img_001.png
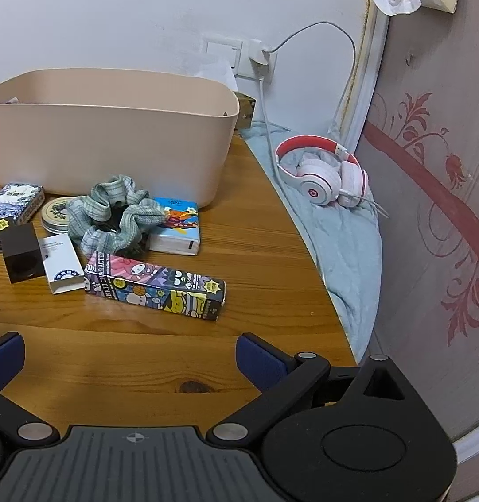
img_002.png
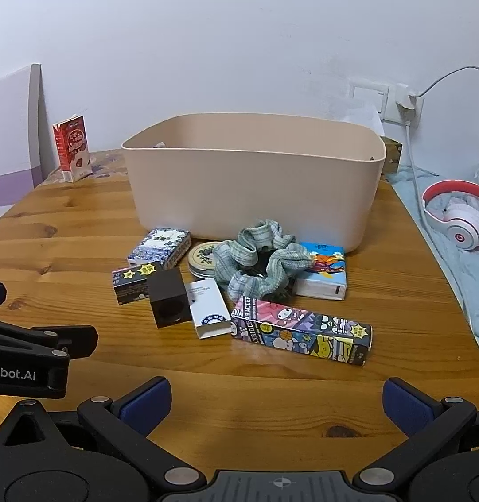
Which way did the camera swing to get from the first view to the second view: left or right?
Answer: Left.
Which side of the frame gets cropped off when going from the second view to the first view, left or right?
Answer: Left.
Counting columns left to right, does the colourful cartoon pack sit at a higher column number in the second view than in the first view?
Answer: Yes.
